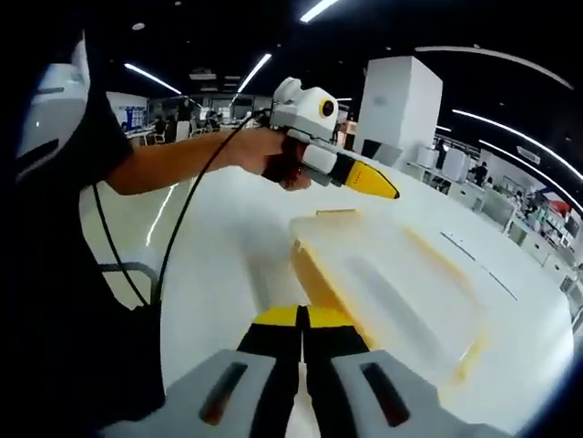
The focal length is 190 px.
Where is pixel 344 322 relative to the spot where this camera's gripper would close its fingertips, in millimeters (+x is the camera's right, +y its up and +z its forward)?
(11, 3, -39)

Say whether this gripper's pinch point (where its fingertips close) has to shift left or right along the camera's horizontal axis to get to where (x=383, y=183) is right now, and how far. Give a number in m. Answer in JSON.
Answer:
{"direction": "right", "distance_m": 0.069}

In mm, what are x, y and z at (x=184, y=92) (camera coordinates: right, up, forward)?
(-3860, 4243, 4349)

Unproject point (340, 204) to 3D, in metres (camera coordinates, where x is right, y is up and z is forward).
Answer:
(0.093, 0.041, 0.460)

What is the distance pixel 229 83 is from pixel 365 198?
671.0cm

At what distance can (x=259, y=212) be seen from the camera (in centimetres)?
36.9

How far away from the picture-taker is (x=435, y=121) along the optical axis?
100.22 inches

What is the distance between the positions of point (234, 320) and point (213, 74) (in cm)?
669.6

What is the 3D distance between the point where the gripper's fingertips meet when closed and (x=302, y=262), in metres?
0.036

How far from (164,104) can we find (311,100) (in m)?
7.008

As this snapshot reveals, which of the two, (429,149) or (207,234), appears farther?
(429,149)

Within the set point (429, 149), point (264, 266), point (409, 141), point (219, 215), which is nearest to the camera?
point (264, 266)

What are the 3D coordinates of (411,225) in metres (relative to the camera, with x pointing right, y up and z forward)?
(0.269, -0.010, 0.419)

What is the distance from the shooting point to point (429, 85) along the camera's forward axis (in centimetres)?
211.9

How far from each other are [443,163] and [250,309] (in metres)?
2.981

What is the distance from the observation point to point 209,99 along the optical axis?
4919 mm

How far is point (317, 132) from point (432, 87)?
3.736 meters

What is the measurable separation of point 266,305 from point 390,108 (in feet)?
11.027

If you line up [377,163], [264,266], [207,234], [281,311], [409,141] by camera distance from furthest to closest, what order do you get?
[409,141] > [377,163] > [207,234] > [264,266] > [281,311]

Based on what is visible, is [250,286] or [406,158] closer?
[250,286]

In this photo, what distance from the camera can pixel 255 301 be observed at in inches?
7.51

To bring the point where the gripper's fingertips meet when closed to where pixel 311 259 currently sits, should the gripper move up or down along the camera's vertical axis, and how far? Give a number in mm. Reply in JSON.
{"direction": "up", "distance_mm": 27}

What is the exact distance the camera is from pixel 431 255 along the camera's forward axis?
17.7 cm

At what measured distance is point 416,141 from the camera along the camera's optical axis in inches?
102.64

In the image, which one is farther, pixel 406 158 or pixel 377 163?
pixel 406 158

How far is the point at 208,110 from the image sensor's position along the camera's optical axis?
4.886m

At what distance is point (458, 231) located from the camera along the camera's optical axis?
44.5 centimetres
